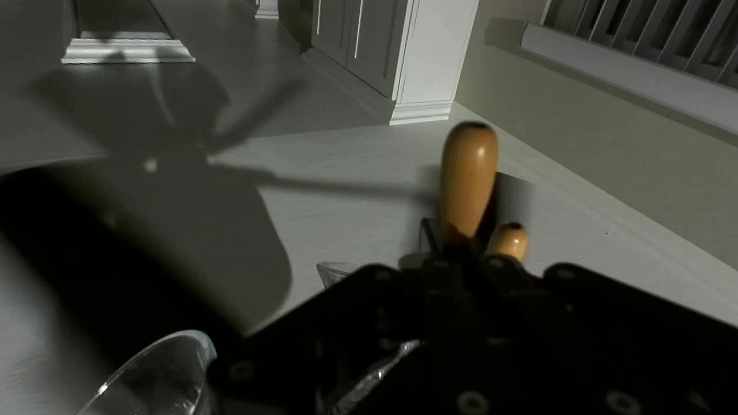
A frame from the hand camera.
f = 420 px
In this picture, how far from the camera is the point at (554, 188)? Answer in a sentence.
The z-distance from the camera to the point at (554, 188) is 60.5 inches.
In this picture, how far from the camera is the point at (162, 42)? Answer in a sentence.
The z-distance from the camera to the point at (162, 42) is 78.4 inches.
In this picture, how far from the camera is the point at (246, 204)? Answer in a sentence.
The z-distance from the camera to the point at (246, 204) is 45.7 inches.
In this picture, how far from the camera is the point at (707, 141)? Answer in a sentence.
The z-distance from the camera to the point at (707, 141) is 45.9 inches.
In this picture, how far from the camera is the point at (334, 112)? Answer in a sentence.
The z-distance from the camera to the point at (334, 112) is 70.3 inches.
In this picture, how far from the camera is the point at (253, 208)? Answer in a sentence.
The z-distance from the camera to the point at (253, 208) is 45.4 inches.
